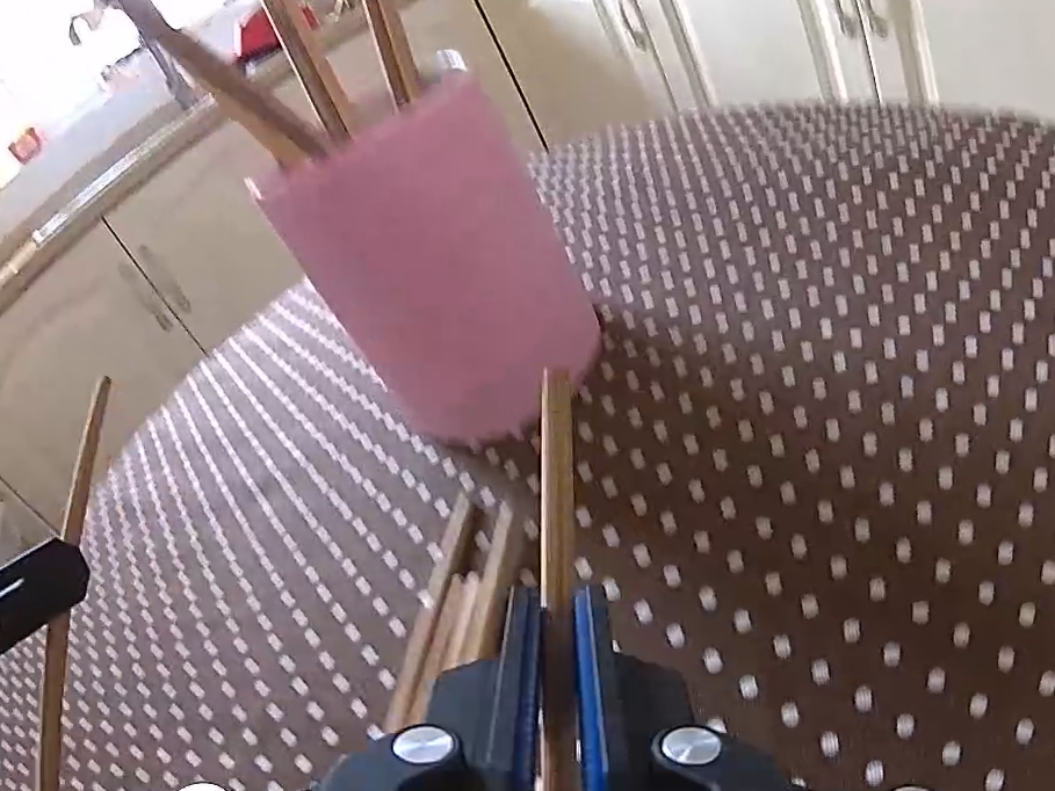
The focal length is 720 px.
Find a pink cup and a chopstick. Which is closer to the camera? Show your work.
Pink cup: at (426, 238), depth ~ 19.7 cm
Chopstick: at (310, 65), depth ~ 22.9 cm
Comparison: 19.7 < 22.9
Answer: pink cup
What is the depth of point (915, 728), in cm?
12.6
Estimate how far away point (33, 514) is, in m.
1.001
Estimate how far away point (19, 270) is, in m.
0.891
